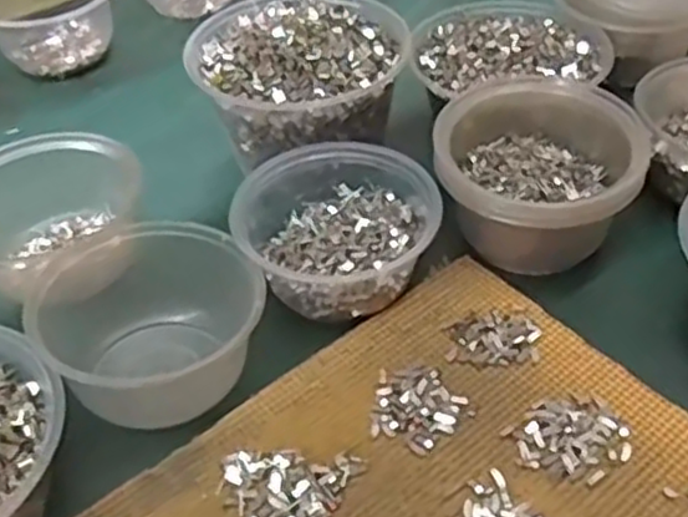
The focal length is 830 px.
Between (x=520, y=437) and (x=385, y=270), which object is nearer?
(x=520, y=437)

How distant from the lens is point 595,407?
0.406 meters

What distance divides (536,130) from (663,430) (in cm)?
20.1

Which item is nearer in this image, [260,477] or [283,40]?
[260,477]

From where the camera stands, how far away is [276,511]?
37.6 centimetres

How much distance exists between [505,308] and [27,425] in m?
0.249

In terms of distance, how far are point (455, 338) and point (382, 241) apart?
68mm

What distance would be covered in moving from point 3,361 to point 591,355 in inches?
11.55

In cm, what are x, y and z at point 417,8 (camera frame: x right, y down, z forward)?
(6.5, -22.0, 72.8)

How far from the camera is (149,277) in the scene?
0.477 m

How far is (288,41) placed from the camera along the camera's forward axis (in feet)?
1.730

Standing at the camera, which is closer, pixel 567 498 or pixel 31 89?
pixel 567 498

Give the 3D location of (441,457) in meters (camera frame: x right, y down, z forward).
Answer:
(0.046, 0.094, 0.396)

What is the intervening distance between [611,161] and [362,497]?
24.4 cm

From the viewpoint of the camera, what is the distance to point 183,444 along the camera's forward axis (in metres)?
0.421

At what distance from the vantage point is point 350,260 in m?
0.449

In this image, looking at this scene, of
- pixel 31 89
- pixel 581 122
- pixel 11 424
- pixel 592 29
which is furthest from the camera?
pixel 31 89

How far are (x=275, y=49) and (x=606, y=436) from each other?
30.5cm

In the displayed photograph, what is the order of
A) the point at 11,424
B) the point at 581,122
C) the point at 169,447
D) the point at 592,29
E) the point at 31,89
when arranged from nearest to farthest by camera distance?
the point at 11,424 → the point at 169,447 → the point at 581,122 → the point at 592,29 → the point at 31,89

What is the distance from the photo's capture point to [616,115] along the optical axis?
477mm

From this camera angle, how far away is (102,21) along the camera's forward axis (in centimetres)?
70.0

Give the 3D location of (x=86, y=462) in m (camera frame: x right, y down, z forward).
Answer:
(-0.125, 0.099, 0.405)

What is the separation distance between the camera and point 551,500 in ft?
1.232
